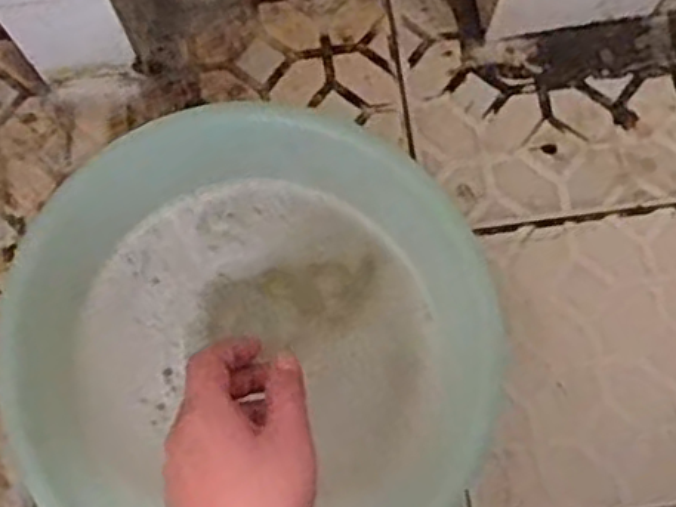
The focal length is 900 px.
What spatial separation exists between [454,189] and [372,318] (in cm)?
14.7

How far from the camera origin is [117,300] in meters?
0.746

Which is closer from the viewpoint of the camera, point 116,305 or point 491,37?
point 116,305

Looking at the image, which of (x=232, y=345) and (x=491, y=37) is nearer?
(x=232, y=345)

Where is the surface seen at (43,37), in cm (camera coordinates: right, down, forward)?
(-24.6, -18.0, 74.2)

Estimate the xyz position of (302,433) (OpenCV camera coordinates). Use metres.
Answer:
(-0.018, 0.093, 0.466)

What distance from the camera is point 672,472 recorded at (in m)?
0.771

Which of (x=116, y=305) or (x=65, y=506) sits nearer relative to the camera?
(x=65, y=506)

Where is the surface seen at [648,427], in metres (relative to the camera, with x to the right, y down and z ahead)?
(0.263, 0.148, 0.780)

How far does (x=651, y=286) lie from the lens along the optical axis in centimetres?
80.8

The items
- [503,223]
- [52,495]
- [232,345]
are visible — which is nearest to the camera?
[232,345]

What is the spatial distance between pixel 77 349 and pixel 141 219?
4.94 inches

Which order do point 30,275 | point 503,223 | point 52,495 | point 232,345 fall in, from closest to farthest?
1. point 232,345
2. point 52,495
3. point 30,275
4. point 503,223

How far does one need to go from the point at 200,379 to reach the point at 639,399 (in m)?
0.454

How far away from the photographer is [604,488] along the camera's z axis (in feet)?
2.524

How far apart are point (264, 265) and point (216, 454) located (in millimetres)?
334

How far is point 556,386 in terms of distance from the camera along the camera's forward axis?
78.6 centimetres

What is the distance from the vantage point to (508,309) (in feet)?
2.621

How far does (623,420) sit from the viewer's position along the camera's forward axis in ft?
2.569

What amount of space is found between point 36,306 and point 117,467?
14.2 cm

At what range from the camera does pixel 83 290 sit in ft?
2.392

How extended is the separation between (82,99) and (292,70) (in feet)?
0.663

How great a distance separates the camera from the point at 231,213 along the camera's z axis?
782 mm
